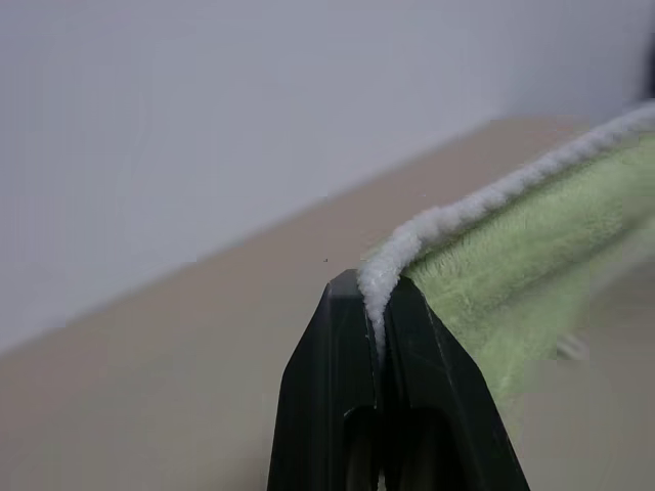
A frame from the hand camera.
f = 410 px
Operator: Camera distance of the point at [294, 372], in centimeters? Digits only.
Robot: 6.5
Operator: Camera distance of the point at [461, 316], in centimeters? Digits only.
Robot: 9.9
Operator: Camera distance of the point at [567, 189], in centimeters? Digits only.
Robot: 10.4
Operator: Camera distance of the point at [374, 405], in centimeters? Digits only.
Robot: 5.9
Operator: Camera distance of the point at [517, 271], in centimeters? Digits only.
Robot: 10.3
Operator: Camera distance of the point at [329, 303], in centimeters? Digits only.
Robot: 7.3
